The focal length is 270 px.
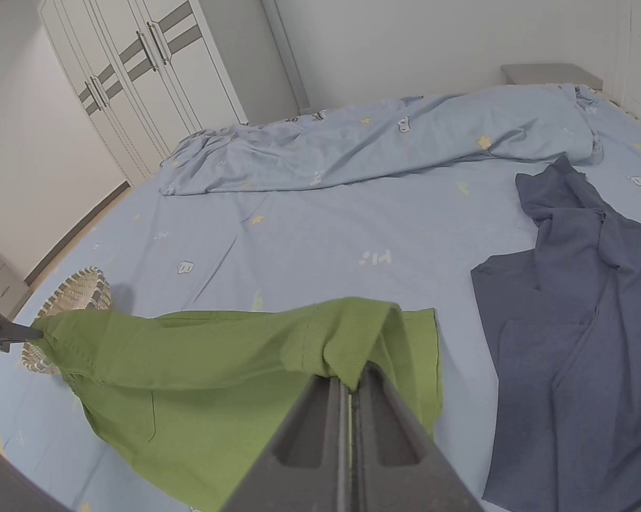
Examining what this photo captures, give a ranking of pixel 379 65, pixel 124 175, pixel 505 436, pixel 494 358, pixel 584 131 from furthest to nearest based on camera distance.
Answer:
pixel 124 175
pixel 379 65
pixel 584 131
pixel 494 358
pixel 505 436

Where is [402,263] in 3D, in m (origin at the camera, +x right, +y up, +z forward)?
(0.121, -0.012, 0.394)

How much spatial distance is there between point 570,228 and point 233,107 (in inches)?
53.88

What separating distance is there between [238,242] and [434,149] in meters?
0.465

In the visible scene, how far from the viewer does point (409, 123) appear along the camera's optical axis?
57.5 centimetres

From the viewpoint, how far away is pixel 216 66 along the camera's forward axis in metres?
1.033

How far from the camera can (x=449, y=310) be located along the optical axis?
31.7 centimetres

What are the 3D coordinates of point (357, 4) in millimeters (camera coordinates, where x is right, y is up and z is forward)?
(161, 1250, 1010)

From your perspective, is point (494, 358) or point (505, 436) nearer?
point (505, 436)

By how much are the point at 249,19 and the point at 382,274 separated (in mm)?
1490

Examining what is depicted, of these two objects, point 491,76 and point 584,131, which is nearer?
point 584,131

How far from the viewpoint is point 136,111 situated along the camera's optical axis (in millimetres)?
1403

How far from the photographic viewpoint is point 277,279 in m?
0.452

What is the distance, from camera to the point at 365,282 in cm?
39.1

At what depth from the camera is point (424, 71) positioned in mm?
1161

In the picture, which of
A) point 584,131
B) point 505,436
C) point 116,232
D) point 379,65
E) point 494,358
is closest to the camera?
point 505,436

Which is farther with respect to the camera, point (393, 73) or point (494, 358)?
point (393, 73)

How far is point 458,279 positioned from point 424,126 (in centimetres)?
39.5

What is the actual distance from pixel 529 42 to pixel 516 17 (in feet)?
0.468

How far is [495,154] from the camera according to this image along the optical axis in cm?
48.0

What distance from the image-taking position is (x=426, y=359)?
0.271 metres

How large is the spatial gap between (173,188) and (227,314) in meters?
0.688

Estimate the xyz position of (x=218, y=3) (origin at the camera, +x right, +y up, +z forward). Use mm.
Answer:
(-499, 1123, 892)
